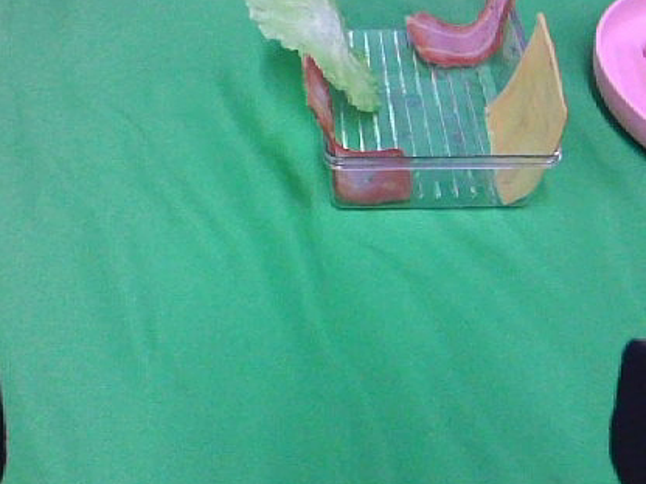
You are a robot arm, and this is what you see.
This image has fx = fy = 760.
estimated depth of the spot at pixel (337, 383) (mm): 392
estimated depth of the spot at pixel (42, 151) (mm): 479
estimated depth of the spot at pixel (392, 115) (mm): 508
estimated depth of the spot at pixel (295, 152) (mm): 485
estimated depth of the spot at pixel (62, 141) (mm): 485
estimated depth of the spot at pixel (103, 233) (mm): 443
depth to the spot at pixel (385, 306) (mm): 420
